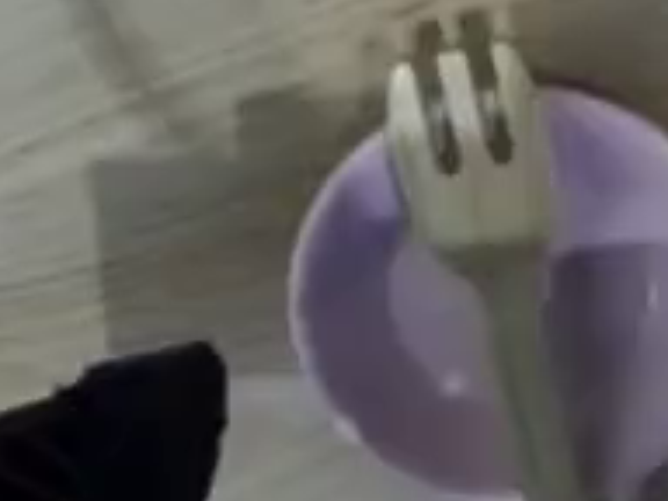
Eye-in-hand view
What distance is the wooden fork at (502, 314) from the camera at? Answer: 0.214m
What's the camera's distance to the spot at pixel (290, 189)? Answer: 0.227m
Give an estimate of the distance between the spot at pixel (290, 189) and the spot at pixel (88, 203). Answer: 0.036m
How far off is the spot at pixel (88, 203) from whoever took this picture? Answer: 0.233m
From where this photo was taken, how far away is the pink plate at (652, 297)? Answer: 0.218m
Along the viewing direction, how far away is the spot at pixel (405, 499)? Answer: 0.246m
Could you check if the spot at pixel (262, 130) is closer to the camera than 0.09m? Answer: No
